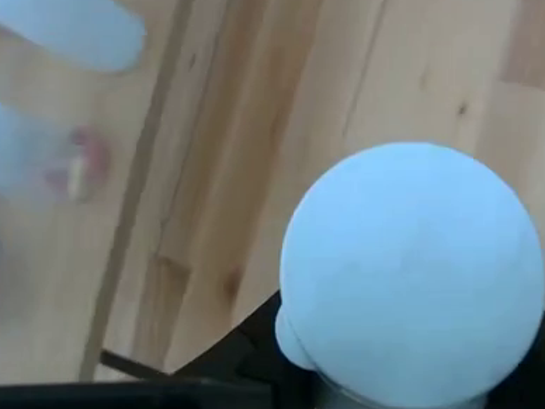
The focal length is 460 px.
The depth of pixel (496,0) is 299 millimeters.
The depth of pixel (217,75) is 376 millimeters.
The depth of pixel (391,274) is 68 millimeters.
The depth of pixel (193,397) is 39 millimeters.
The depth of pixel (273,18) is 362 millimeters.
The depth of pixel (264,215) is 349 millimeters.
